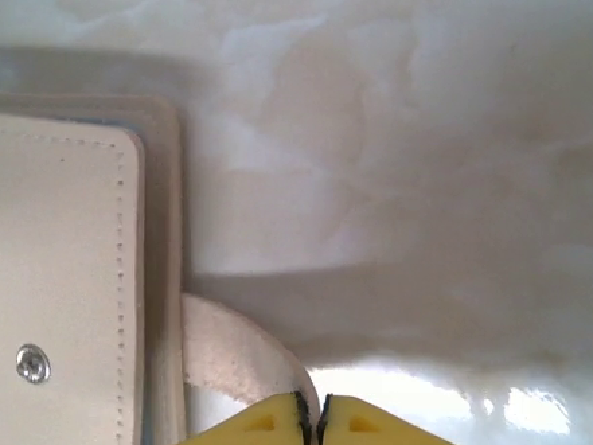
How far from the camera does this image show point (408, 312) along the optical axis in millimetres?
107

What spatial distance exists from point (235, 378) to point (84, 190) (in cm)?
4.7

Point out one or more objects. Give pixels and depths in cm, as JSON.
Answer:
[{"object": "strap", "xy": [234, 362], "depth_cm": 10.6}]

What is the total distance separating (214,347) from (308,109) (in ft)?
0.170

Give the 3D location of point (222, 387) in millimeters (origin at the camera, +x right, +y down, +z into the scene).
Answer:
(-15, 35, 111)

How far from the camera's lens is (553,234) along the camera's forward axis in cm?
9.5

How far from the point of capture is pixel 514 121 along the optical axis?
93 millimetres

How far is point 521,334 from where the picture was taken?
101 mm

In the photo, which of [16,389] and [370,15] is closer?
[370,15]

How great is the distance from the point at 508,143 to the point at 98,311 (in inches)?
3.30

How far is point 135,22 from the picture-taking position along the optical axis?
0.111 meters

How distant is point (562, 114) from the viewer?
0.091m

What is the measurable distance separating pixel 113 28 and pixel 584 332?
0.113m

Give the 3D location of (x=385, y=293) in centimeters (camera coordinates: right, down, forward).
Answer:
(1.8, 1.4, 10.7)

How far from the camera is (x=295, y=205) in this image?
10.9 centimetres

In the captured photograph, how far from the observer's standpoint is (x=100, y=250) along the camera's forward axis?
0.101 meters
